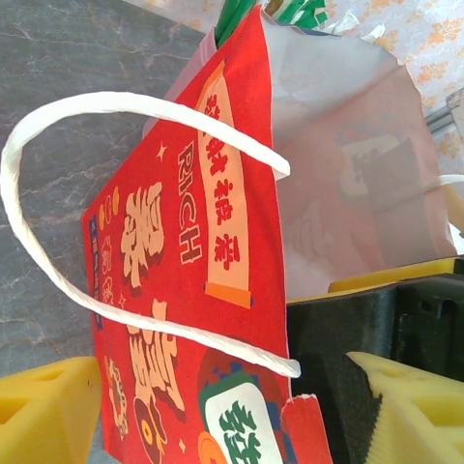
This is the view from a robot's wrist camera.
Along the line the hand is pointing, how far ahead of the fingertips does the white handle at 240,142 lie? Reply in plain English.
About 3.4 cm.

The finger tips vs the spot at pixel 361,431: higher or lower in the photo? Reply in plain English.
The finger tips are higher in the photo.

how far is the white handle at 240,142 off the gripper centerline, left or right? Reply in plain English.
Just about 0.6 cm to the right.

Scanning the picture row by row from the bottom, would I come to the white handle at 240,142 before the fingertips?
No.

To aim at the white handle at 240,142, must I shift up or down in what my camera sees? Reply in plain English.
It's up.

